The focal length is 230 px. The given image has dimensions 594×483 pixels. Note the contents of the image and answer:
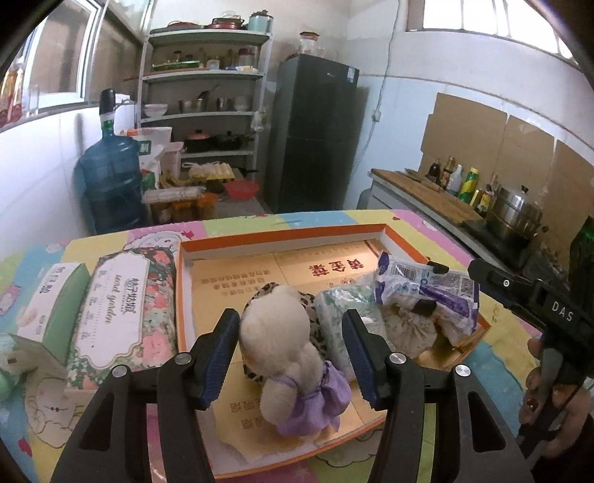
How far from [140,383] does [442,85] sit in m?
1.84

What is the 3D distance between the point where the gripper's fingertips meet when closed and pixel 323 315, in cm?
5.2

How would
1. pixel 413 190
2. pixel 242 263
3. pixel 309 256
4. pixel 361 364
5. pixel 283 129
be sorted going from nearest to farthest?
pixel 361 364 < pixel 242 263 < pixel 309 256 < pixel 413 190 < pixel 283 129

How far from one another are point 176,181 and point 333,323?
1.28m

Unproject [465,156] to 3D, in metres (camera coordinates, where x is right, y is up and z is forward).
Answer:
(1.045, 0.591, 1.007)

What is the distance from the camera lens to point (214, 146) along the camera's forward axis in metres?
1.68

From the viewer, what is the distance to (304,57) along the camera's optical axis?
1233 mm

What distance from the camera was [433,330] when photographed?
0.18m

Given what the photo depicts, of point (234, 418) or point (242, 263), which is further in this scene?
point (242, 263)

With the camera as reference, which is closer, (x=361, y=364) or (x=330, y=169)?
(x=361, y=364)

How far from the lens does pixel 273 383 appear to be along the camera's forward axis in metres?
0.10

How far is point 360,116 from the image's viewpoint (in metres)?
1.79

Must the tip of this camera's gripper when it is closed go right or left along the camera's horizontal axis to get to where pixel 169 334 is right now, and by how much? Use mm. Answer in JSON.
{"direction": "left", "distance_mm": 83}

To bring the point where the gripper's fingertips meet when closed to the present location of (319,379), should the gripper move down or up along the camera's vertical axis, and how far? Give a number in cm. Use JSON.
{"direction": "down", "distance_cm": 3.3}

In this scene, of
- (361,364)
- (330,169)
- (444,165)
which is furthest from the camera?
(330,169)

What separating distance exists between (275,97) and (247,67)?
0.45 m

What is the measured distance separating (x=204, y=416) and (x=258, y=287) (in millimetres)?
144

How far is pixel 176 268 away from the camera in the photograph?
0.20 m

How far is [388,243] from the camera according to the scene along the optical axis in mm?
336

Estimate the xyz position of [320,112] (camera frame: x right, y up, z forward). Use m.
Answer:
(0.223, 1.141, 1.580)

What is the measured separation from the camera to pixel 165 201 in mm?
798

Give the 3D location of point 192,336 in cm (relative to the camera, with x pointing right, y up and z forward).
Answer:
(-8.6, -7.1, 17.5)

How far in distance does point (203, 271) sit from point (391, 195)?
104.5 cm

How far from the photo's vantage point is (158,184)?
1.06m

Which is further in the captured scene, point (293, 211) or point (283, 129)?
point (293, 211)

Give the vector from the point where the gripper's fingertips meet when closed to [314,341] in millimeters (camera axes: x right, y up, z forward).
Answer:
(16, -32, 37)

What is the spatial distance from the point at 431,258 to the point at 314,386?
334 mm
